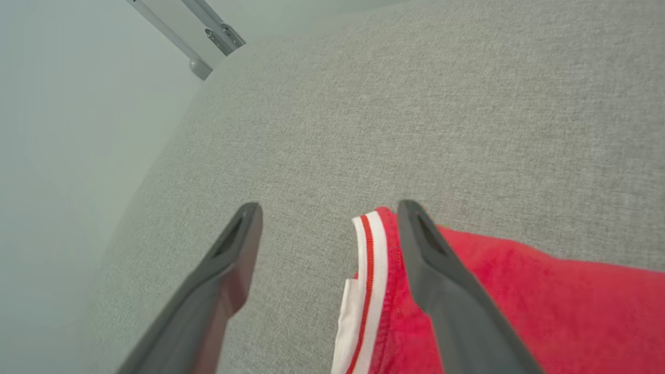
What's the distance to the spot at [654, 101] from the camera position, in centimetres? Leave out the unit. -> 16.6
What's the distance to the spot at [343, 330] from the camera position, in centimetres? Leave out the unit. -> 19.2
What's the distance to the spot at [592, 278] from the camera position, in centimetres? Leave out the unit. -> 14.8
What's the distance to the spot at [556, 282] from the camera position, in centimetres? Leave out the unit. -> 15.3
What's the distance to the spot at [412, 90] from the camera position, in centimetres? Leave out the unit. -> 25.2
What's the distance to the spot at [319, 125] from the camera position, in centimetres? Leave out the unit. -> 29.0
